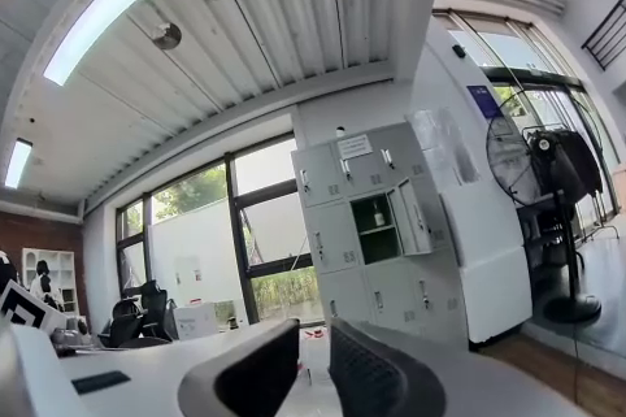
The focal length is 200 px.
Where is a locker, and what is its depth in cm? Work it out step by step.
Position in the image: (316, 166)
Opposite edges: (296, 180), (338, 170)
Apparent size = sqrt((338 - 296)^2 + (180 - 170)^2) = 43 px
Actual size: about 29.7 cm
Depth = focal length * actual size / apparent size = 200 * 29.7 / 43 = 138.1 cm
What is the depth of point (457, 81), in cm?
158.7
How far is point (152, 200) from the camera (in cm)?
273.5
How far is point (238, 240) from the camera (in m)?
2.153
